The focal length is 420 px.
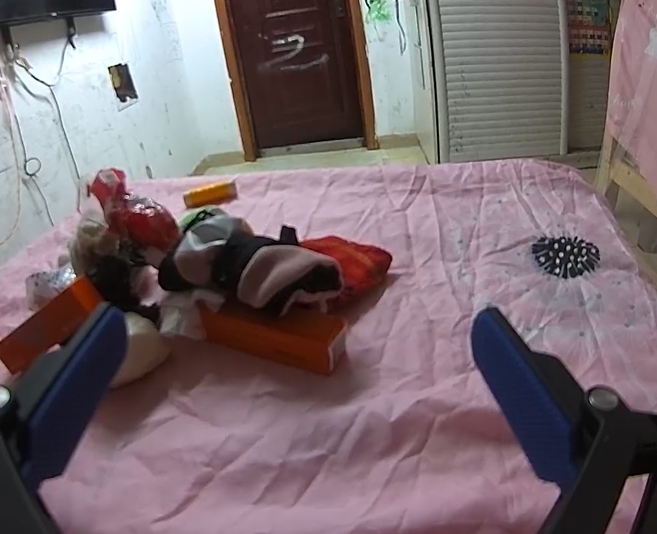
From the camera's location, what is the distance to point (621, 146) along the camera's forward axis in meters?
1.32

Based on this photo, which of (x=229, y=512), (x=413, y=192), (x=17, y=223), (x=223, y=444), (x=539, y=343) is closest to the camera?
(x=229, y=512)

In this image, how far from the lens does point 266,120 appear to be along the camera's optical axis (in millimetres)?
2650

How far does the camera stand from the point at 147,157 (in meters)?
1.95

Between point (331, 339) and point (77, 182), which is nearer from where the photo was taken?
point (331, 339)

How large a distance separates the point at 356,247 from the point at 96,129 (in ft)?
5.42

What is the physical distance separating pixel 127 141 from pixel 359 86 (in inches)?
57.75

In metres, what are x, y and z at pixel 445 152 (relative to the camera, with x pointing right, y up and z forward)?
(0.617, 0.579, 2.053)

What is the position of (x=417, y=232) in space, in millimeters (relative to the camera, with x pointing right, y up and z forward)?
(70, 26, 323)

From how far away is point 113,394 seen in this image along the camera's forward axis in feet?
0.69

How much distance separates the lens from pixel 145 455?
175mm

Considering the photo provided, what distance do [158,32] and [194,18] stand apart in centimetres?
33.3

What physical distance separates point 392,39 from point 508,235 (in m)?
2.38

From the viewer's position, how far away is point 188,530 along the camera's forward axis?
5.52 inches

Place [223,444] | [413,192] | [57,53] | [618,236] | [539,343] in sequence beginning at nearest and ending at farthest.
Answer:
[223,444] → [539,343] → [618,236] → [413,192] → [57,53]

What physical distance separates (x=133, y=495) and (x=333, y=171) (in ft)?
1.17

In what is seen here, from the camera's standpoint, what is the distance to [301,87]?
252.9cm

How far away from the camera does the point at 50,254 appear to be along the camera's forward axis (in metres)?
0.36

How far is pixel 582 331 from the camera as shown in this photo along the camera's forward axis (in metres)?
0.21

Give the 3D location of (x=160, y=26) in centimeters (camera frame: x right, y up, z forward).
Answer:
(-98.7, 138.8, 200.2)

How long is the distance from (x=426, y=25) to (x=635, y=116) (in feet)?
3.45

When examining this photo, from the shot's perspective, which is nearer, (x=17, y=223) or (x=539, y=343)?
(x=539, y=343)

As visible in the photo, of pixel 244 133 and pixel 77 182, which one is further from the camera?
pixel 244 133
